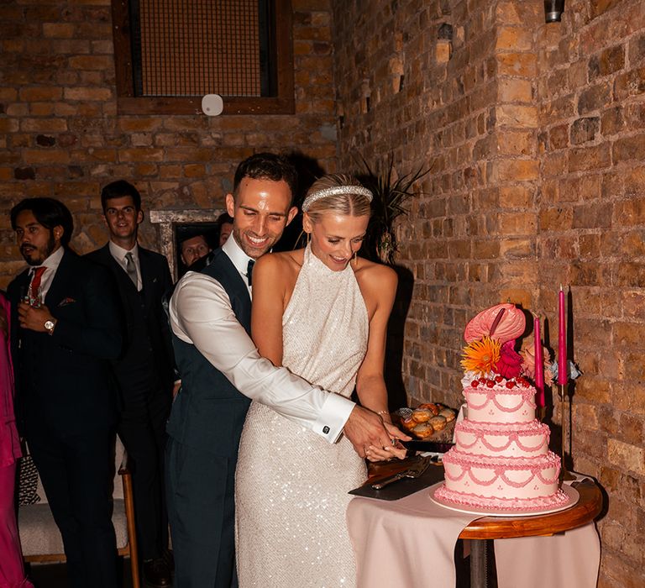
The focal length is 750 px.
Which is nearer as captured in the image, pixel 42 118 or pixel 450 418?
pixel 450 418

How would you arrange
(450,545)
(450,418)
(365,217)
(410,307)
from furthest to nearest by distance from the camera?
1. (410,307)
2. (450,418)
3. (365,217)
4. (450,545)

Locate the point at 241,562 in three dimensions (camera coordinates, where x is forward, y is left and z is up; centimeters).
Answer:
(225, 24, -80)

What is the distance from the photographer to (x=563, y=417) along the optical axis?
2.22 m

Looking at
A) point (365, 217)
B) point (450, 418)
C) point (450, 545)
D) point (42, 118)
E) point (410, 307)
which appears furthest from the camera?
point (42, 118)

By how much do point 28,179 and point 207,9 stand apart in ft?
6.04

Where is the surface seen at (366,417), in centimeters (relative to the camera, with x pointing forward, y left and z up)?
(213, -12, -35)

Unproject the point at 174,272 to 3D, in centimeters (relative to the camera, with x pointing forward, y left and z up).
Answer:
(573, 112, 16)

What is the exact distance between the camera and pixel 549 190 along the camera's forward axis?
3.00 metres

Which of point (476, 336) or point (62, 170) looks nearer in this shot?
point (476, 336)

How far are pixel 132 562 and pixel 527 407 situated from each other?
2315mm

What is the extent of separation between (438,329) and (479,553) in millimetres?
1750

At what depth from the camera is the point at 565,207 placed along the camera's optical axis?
9.50 ft

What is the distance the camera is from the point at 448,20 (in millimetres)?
3611

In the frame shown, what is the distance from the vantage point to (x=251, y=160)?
234 centimetres

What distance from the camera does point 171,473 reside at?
7.92 feet

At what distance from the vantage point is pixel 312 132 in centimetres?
587

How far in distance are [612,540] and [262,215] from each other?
1.71 m

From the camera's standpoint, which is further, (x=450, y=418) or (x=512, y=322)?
(x=450, y=418)

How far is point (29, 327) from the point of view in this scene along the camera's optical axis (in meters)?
3.40

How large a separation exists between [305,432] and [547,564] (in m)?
0.88

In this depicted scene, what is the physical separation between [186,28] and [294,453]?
14.5 ft

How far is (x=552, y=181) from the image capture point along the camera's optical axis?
2984mm
